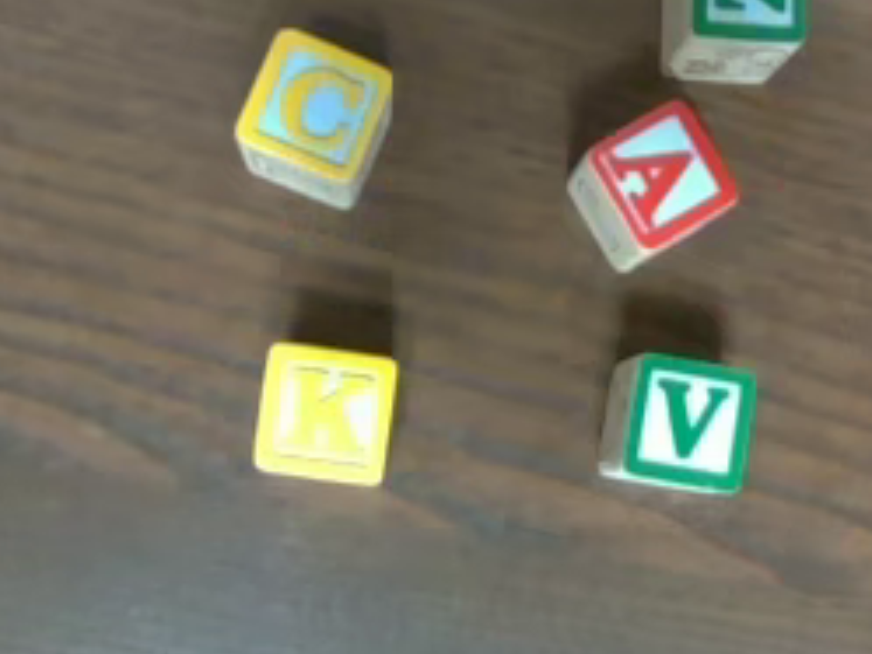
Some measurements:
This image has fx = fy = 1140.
[request] Judging by the image, how wide do you think the yellow block at (330, 389) is?
[reply] 0.030 metres
[request] What's the z-distance of the yellow block at (330, 389) from the camera?
[reply] 0.265 metres
